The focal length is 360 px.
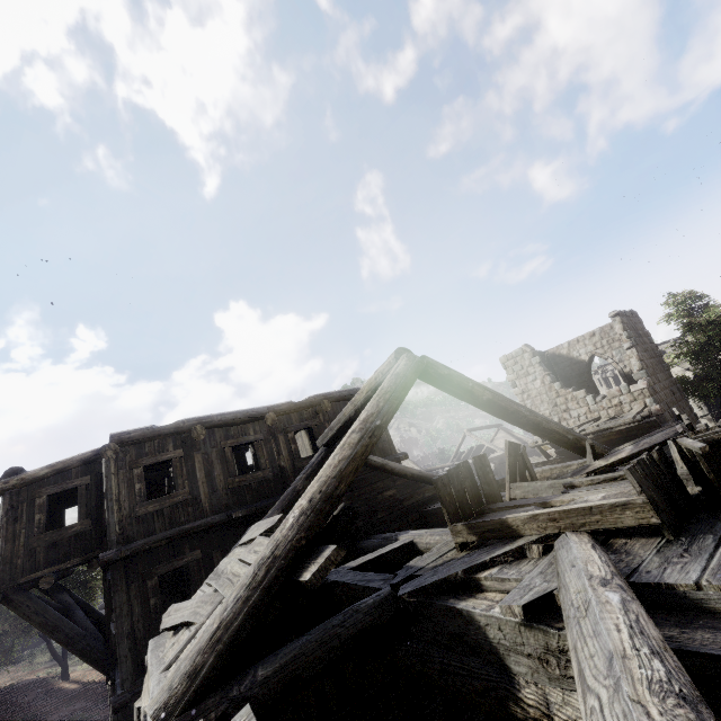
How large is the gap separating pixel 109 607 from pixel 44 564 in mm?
2053

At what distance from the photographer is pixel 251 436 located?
37.8ft

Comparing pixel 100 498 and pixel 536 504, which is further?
pixel 100 498

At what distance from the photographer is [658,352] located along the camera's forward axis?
20359 millimetres

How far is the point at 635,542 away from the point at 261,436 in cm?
1034

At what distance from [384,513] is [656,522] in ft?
25.1

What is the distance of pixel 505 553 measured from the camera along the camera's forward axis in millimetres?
3555

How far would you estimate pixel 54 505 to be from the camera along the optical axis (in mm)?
13398

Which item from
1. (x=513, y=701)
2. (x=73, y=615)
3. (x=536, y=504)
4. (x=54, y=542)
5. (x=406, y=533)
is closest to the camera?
(x=513, y=701)

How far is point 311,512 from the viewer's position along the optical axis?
4.14 m

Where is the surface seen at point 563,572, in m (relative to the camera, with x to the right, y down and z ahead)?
(1.43, 1.49, 2.54)

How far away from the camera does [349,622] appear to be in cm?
380

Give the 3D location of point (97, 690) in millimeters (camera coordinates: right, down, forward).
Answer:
(-12587, 15768, 17250)

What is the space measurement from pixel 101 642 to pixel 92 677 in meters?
14.2

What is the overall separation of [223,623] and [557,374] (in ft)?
85.1

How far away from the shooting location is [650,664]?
133 cm

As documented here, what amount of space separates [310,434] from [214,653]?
31.8 feet

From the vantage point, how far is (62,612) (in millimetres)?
10680

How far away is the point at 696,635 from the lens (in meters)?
1.97

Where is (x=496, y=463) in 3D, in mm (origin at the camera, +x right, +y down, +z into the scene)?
(12427, 9436, 33000)

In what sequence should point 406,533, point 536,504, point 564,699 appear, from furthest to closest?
point 406,533
point 536,504
point 564,699

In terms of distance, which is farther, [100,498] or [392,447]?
[392,447]

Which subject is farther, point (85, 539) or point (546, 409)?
point (546, 409)
